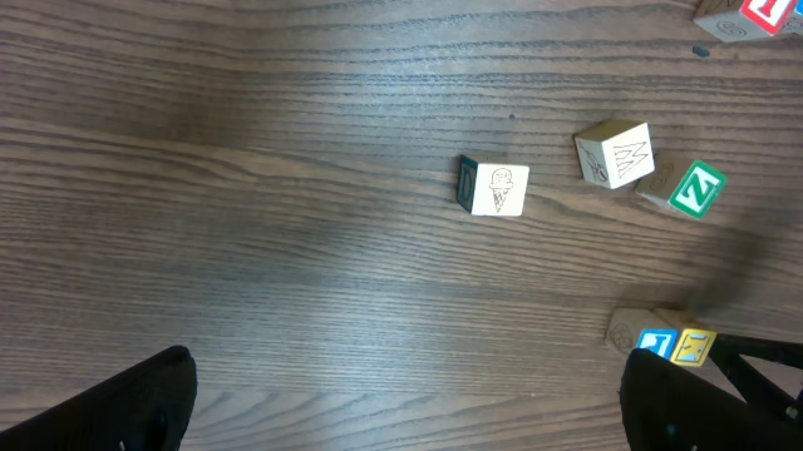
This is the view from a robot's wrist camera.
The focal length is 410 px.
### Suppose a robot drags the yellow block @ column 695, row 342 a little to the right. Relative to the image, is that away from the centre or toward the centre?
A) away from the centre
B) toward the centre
A

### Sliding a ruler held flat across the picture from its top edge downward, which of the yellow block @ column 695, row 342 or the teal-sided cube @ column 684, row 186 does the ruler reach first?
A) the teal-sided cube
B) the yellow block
A

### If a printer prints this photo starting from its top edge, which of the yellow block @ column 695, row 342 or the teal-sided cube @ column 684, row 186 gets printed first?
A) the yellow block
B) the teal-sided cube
B

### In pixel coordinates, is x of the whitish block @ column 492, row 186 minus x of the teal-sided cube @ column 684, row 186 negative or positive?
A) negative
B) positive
A

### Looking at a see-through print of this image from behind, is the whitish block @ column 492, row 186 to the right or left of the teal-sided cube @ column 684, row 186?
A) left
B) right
B

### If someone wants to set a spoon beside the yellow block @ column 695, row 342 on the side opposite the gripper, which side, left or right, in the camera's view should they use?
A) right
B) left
A

